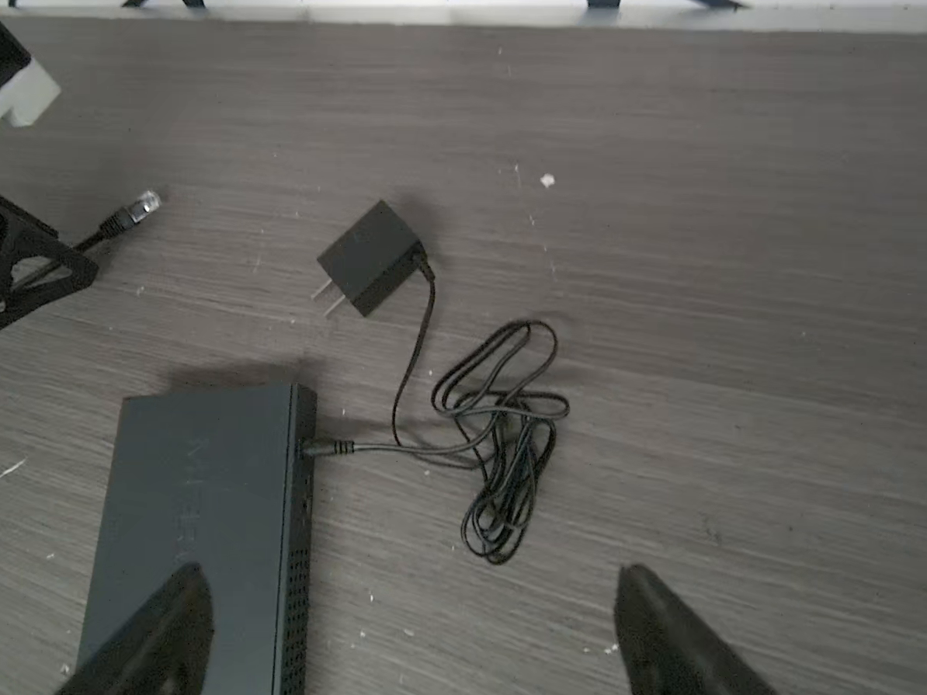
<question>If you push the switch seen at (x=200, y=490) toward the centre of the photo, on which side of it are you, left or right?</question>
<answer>left</answer>
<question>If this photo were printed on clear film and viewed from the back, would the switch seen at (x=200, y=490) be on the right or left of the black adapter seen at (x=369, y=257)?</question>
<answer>right</answer>
